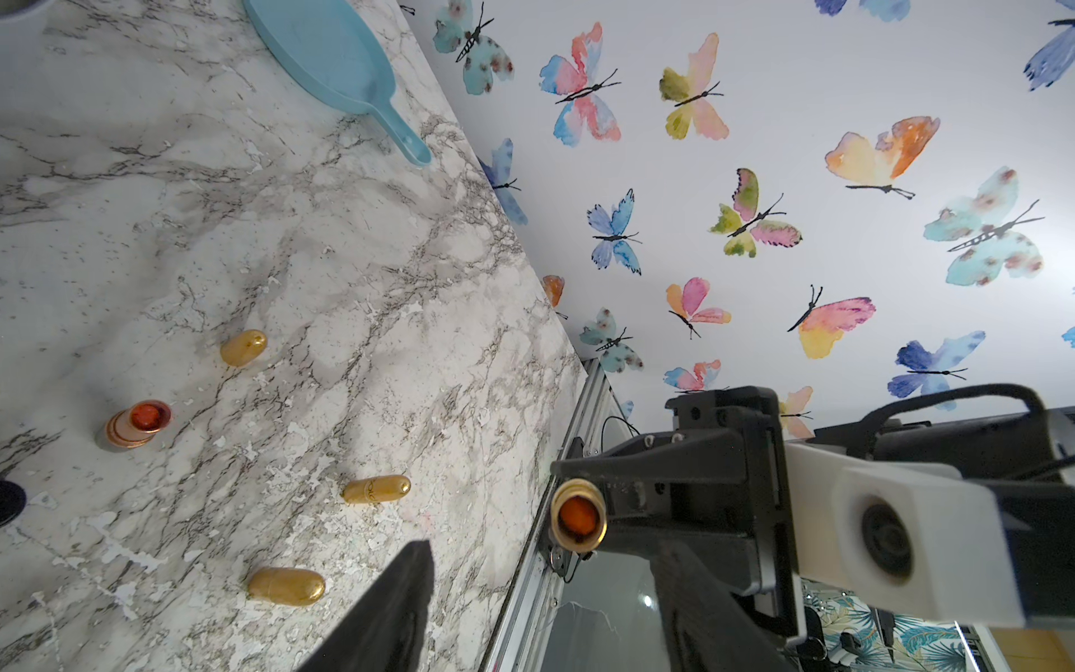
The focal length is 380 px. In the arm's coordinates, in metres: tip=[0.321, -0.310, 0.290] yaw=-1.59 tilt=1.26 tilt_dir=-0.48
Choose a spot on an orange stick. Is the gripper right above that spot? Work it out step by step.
Orange stick: pixel (577, 518)
Going straight down, the gripper lands at: (183, 576)
Error right in the picture ≈ 0.030 m
Error up in the picture ≈ 0.012 m
Picture right, in the arm's axes = (cos(yaw), sin(yaw)) = (cos(-1.59), sin(-1.59)) = (-0.019, -1.000)
Picture up, in the arm's axes = (-sin(yaw), cos(yaw)) = (1.000, -0.019)
Move = error right × picture right + error up × picture up = 0.030 × (-0.019, -1.000) + 0.012 × (1.000, -0.019) = (0.011, -0.030) m
Target = tip + move = (0.321, -0.310) + (0.011, -0.030) = (0.332, -0.340) m
Length of the move = √(0.011² + (-0.030)²) = 0.032 m
Lined up (within 0.02 m)? 0.032 ≥ 0.02, so no
